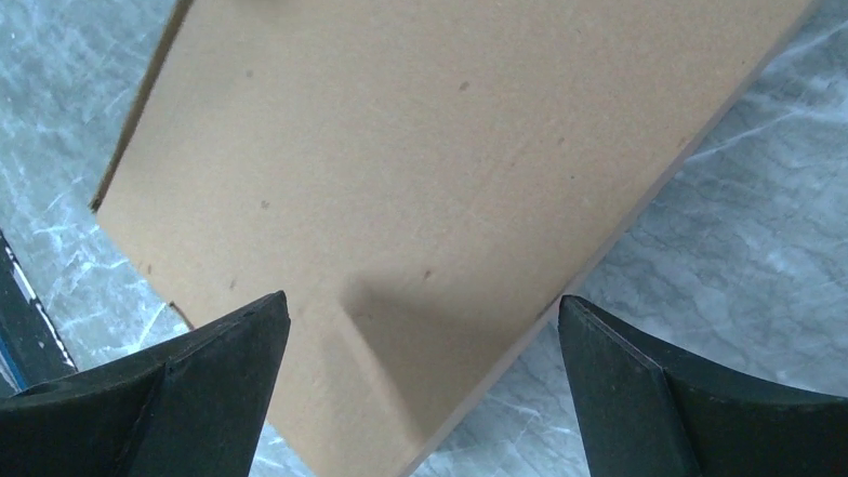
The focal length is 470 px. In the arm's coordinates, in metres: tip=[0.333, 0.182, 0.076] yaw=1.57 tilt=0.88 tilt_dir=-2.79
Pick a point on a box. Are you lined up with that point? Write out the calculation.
Box: pixel (399, 149)
Where the gripper would land if lowered straight down: (429, 303)
Offset right in the picture: about -0.010 m
Offset up in the picture: about 0.050 m
Picture right, in the arm's axes = (cos(yaw), sin(yaw)) = (cos(1.57), sin(1.57)) = (0.001, 1.000)
Picture up, in the arm's axes = (-sin(yaw), cos(yaw)) = (-1.000, 0.001)
Move = offset right * picture right + offset up * picture up = -0.010 * (0.001, 1.000) + 0.050 * (-1.000, 0.001) = (-0.050, -0.010) m
Goal = tip + move = (0.333, 0.182) + (-0.050, -0.010) = (0.283, 0.172) m
Distance to move = sqrt((-0.050)^2 + (-0.010)^2) = 0.051 m
Lined up (within 0.02 m)? 0.051 >= 0.02, so no
